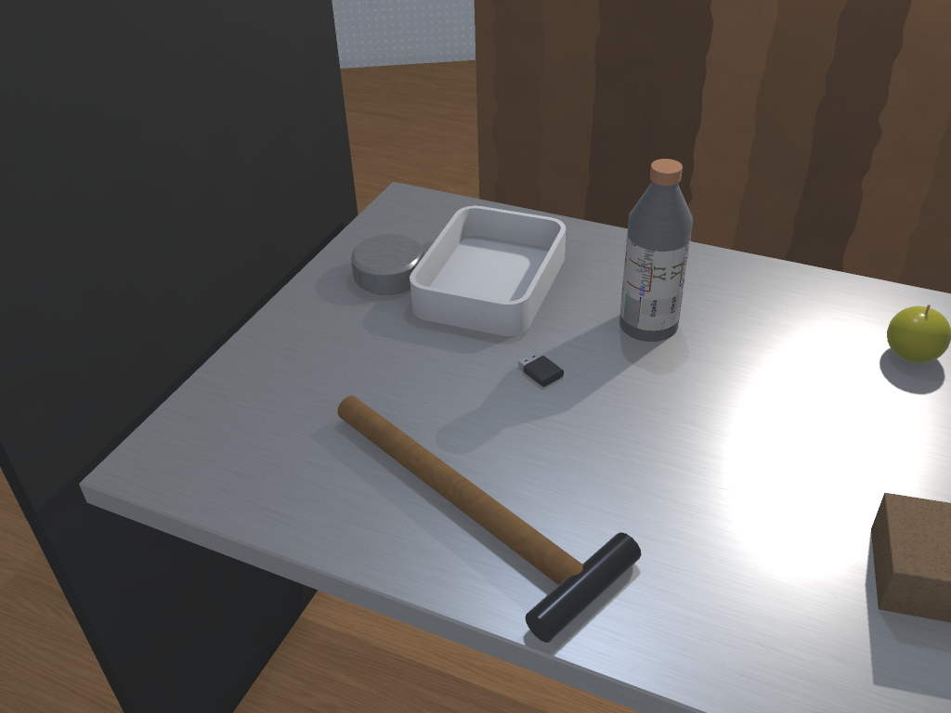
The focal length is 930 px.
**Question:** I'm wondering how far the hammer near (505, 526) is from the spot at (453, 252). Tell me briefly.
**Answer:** Between the spot at (453, 252) and the hammer near (505, 526), the distance is 45.6 cm.

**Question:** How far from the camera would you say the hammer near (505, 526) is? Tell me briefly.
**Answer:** The hammer near (505, 526) appears at a camera distance of 77.0 cm.

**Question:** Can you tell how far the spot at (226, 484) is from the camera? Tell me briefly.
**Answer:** The spot at (226, 484) lies at roughly 84.8 cm from the camera.

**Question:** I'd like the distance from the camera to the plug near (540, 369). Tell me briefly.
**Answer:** Looking through the camera, the plug near (540, 369) is about 94.8 cm away.

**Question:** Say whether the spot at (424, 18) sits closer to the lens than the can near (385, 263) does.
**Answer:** no

